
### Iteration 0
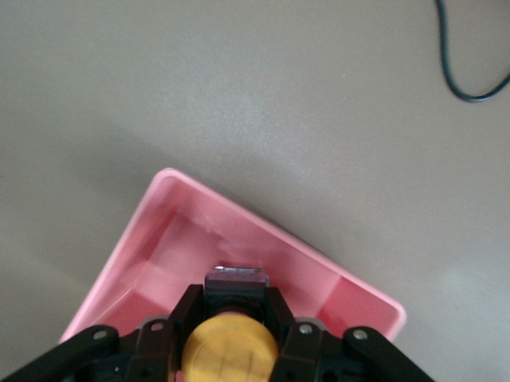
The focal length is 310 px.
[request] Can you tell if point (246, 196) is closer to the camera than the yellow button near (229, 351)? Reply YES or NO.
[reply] NO
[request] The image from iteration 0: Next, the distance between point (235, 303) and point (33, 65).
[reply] Around 20.4 centimeters

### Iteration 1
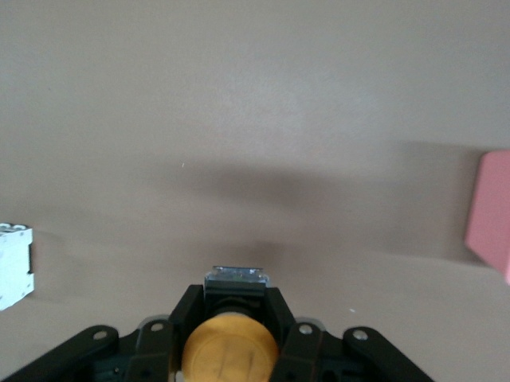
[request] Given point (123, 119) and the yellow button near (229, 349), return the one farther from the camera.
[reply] Point (123, 119)
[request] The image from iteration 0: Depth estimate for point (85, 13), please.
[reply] Around 20.2 centimeters
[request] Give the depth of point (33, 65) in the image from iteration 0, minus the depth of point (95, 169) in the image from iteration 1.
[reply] -11.2 centimeters
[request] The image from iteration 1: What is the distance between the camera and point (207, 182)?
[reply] Around 31.0 centimeters
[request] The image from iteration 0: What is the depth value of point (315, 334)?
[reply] Around 11.2 centimeters
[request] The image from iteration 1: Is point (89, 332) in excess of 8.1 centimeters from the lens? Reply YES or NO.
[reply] YES
